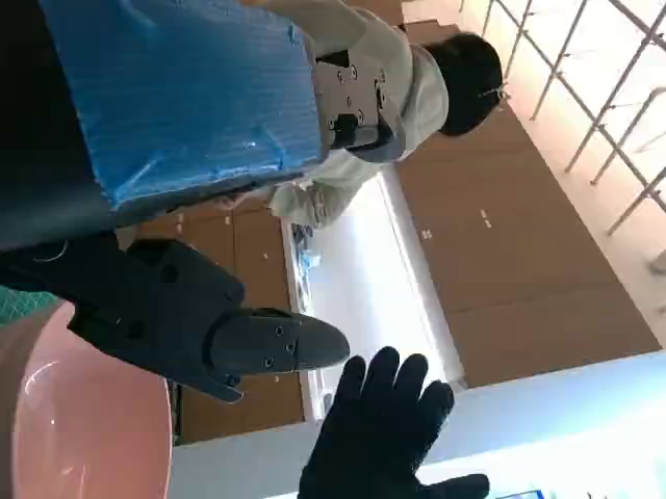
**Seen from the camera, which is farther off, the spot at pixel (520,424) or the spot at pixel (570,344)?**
The spot at pixel (570,344).

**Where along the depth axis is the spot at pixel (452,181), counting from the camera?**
2.2 metres.

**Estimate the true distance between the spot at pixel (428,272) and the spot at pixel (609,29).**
2.1 metres.

